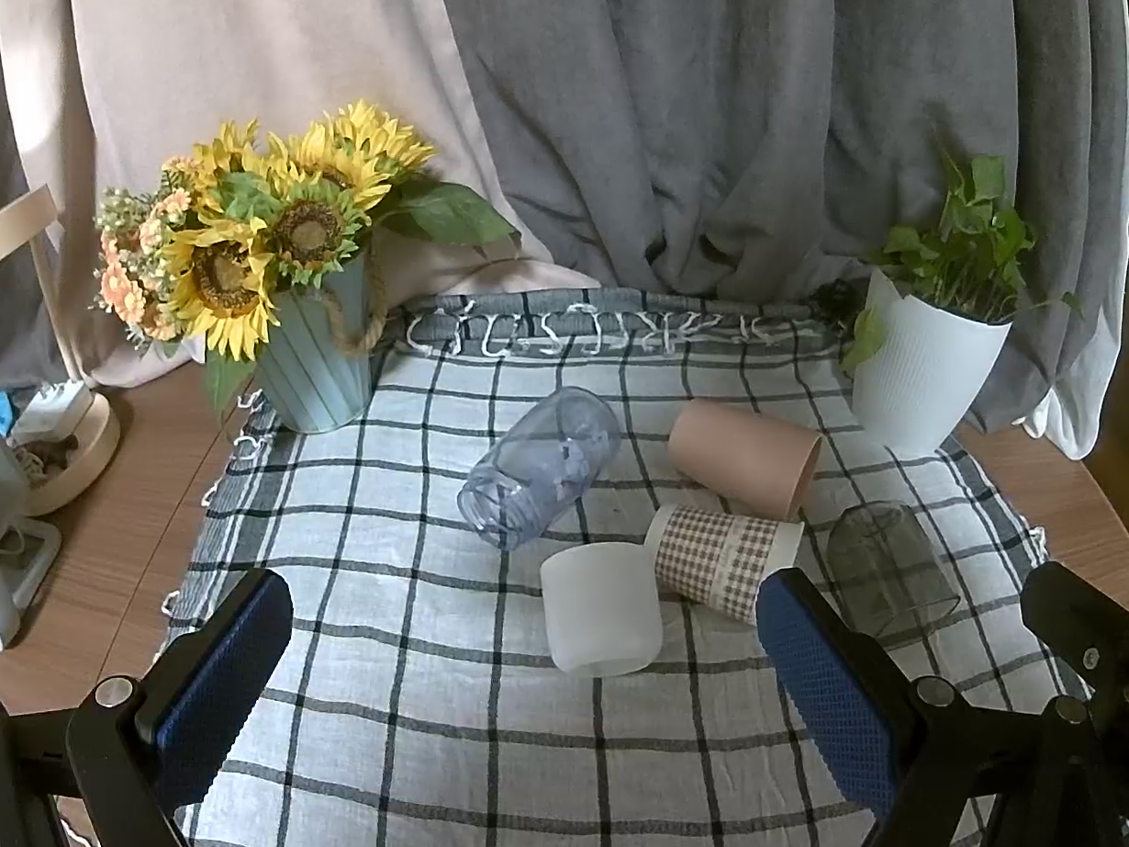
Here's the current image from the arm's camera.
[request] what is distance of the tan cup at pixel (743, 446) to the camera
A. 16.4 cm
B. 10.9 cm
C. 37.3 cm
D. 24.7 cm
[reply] C.
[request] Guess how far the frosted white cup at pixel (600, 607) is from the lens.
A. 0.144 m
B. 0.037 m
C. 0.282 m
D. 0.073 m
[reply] C.
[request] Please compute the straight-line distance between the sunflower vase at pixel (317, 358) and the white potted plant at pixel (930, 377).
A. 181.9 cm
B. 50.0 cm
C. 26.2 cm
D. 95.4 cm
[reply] B.
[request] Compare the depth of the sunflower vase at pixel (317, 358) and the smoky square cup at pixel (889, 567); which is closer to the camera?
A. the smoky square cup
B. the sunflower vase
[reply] A.
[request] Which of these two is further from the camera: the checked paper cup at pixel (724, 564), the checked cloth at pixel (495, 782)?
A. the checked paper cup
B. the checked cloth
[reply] A.
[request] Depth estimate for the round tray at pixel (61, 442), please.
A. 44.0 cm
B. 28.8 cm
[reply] A.
